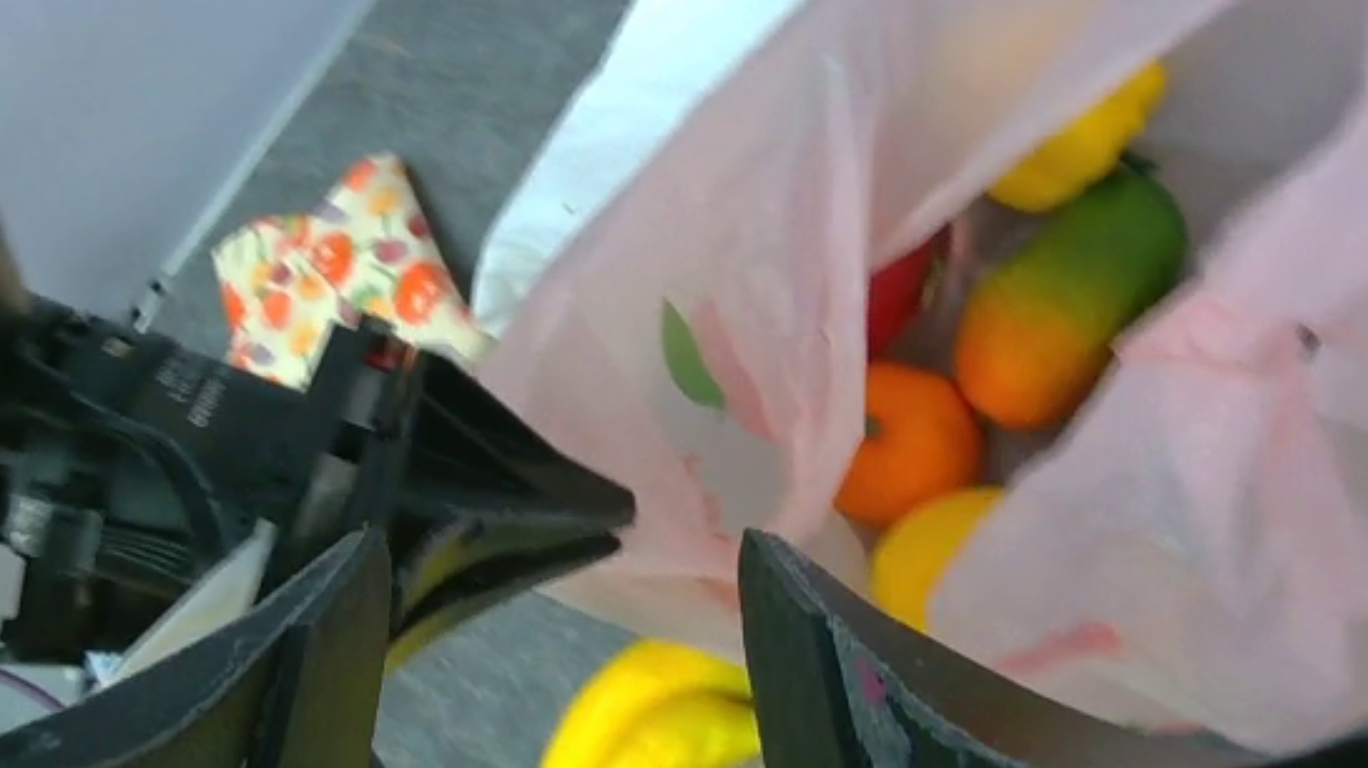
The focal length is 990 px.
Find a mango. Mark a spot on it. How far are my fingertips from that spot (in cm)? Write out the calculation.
Where the fingertips would meet: pixel (564, 556), depth: about 14.9 cm
Mango: pixel (1042, 317), depth: about 39.5 cm
Forward = object depth - fingertip depth = 39.5 - 14.9 = 24.6 cm
Right of the fingertips: about 19.0 cm
Down from the fingertips: about -6.2 cm
Total distance = sqrt(forward^2 + right^2 + down^2) = sqrt(24.6^2 + 19.0^2 + (-6.2)^2) = 31.7 cm
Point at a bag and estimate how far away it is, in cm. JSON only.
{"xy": [741, 229], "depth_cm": 31.0}
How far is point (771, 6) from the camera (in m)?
0.54
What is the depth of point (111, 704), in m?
0.09
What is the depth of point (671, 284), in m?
0.31
